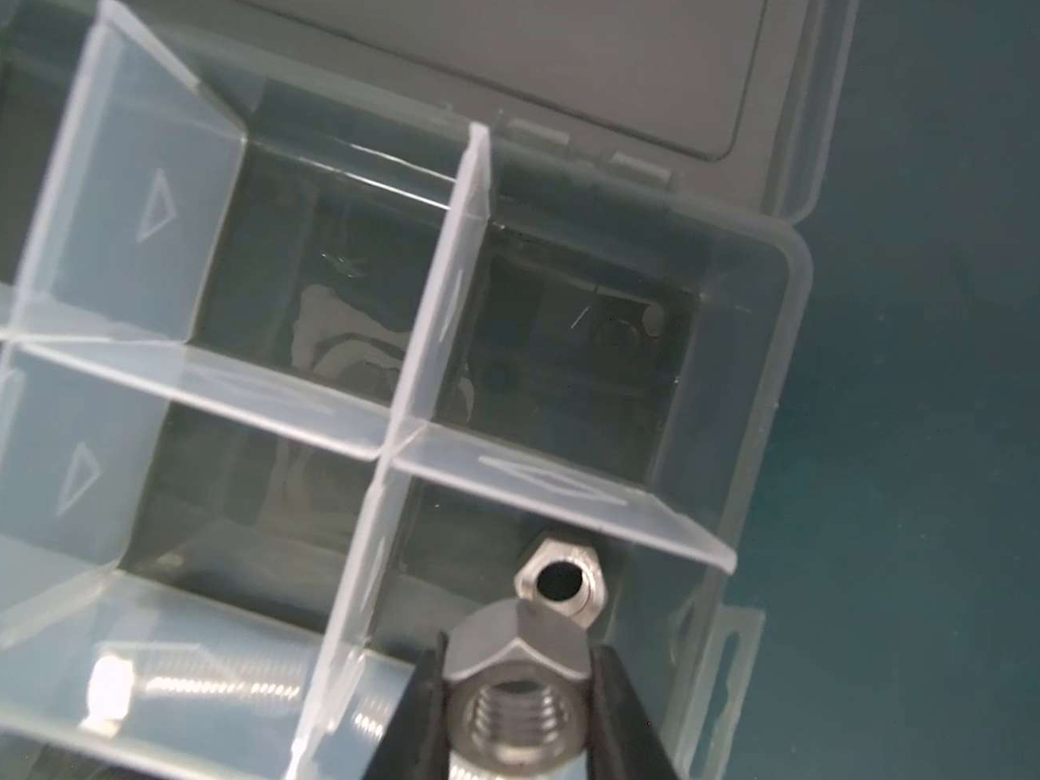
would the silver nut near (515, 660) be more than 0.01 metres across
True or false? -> True
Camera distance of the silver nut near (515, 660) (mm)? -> 79 millimetres
